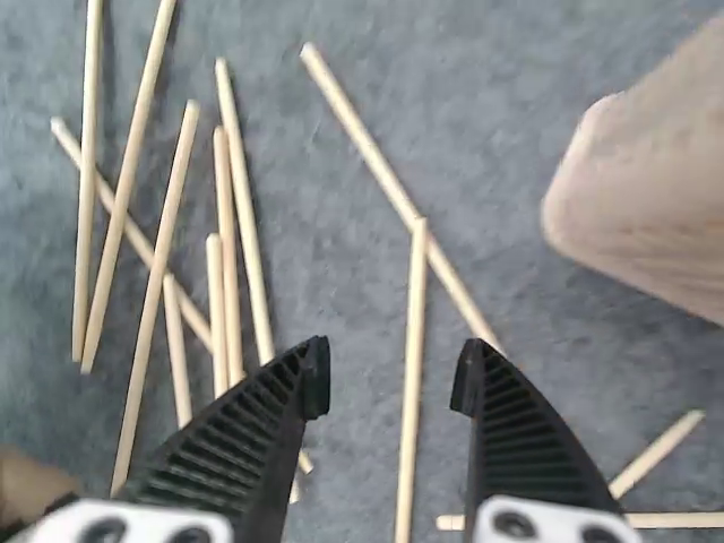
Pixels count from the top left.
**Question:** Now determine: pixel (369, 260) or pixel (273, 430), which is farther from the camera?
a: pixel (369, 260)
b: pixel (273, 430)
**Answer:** a

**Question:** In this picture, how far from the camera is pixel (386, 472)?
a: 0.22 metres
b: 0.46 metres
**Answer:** a

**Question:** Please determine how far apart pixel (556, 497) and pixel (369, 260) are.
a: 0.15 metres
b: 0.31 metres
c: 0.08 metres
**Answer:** a

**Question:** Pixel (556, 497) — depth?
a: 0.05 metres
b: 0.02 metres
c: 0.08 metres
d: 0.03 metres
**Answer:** c

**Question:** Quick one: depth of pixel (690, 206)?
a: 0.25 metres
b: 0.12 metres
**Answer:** b

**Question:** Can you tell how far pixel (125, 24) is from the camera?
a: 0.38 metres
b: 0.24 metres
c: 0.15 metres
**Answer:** b

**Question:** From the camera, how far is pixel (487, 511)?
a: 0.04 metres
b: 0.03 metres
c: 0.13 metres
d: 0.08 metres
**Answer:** d

